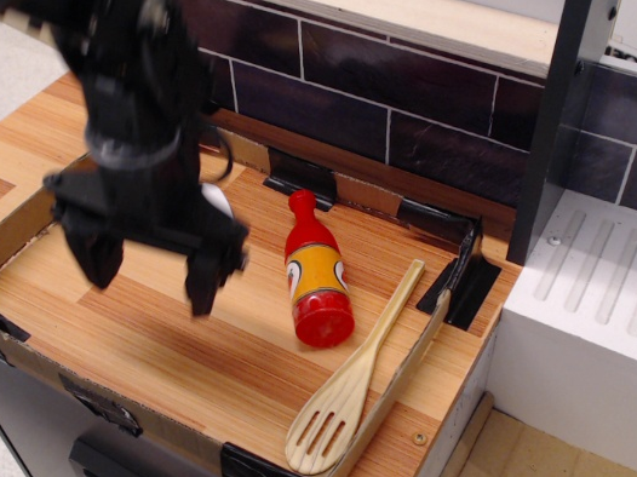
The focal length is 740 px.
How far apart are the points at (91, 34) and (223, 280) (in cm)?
18.3
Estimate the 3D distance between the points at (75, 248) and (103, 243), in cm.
1.6
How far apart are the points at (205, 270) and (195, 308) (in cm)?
3.9
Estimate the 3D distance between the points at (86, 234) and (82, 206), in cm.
1.4
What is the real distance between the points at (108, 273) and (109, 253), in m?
0.012
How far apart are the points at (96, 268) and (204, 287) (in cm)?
6.2
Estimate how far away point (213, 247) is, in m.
0.352
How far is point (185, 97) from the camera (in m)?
0.298
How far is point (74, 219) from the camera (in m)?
0.359
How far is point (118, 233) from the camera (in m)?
0.367
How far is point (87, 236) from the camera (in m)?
0.360
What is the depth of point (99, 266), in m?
0.384
